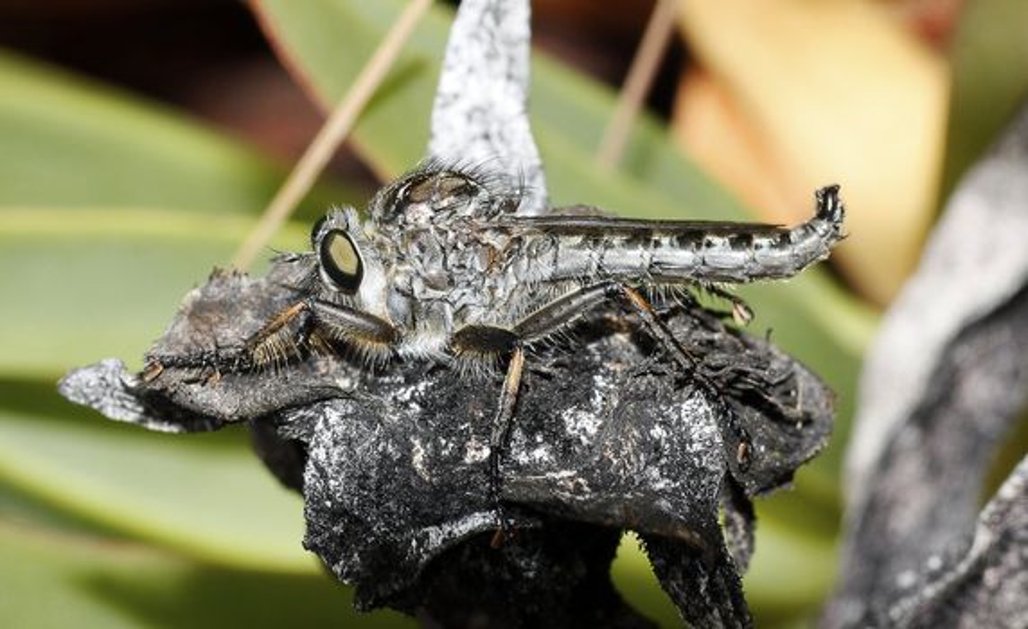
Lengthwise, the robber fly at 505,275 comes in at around 24 millimeters.
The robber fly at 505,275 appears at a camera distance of 75 millimeters.
